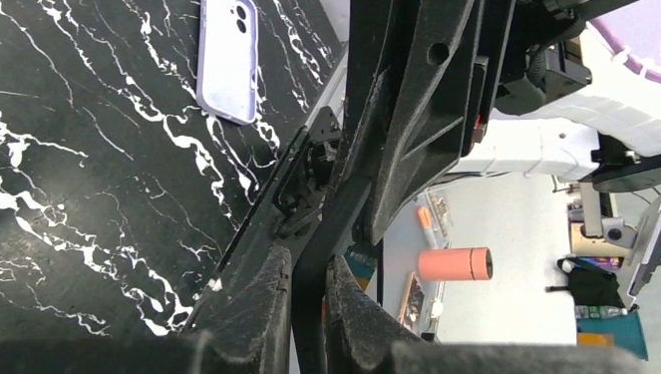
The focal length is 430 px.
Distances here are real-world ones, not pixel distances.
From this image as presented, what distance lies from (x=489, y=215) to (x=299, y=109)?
249.3 cm

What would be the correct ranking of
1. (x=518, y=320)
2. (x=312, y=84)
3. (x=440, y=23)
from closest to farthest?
(x=440, y=23)
(x=312, y=84)
(x=518, y=320)

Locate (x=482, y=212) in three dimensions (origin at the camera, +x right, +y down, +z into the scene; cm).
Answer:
(98.7, 17.1, 284.1)

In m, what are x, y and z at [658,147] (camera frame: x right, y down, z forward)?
(0.309, -0.037, 0.416)

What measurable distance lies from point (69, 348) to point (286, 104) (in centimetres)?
53.7

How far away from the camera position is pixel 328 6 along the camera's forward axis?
691 mm

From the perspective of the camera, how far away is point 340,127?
0.649 meters

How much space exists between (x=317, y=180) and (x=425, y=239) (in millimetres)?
459

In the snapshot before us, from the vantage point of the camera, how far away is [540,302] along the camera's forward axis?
2.376 meters

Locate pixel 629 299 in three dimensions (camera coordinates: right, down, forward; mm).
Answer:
(475, 179, 688)

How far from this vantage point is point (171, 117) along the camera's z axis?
1.283 ft

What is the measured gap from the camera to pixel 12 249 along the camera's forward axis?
0.264 meters

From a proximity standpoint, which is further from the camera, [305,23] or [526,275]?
[526,275]

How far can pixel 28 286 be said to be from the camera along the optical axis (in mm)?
268

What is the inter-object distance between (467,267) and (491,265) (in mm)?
53

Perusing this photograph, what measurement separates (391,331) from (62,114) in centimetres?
31.4

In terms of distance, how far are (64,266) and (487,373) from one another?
12.90 inches

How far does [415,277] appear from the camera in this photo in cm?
85.4

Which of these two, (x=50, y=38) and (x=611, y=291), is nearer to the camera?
(x=50, y=38)

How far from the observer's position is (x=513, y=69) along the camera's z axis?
287 mm

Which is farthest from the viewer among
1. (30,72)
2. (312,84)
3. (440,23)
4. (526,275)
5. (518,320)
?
(526,275)

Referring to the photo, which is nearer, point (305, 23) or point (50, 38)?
point (50, 38)

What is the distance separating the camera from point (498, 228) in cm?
273.3
